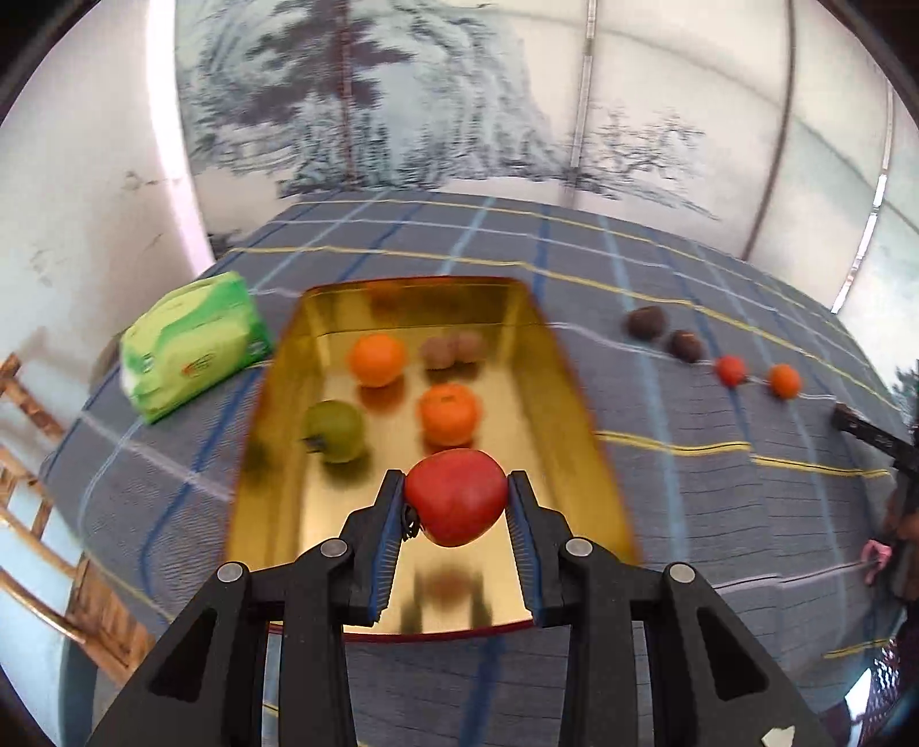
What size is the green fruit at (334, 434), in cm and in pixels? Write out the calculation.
Actual size ≈ 3.6 cm
Edge pixels: (334, 400), (334, 464)
Apparent size = 464 - 400 = 64 px
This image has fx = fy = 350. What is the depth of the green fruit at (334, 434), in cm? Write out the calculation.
Distance = focal length × actual size / apparent size = 350 × 3.6 / 64 = 19.7 cm
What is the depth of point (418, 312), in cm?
28.4
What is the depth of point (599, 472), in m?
0.163
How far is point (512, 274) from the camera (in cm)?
37.1
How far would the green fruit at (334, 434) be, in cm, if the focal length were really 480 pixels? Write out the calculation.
Distance = focal length × actual size / apparent size = 480 × 3.6 / 64 = 27.0 cm
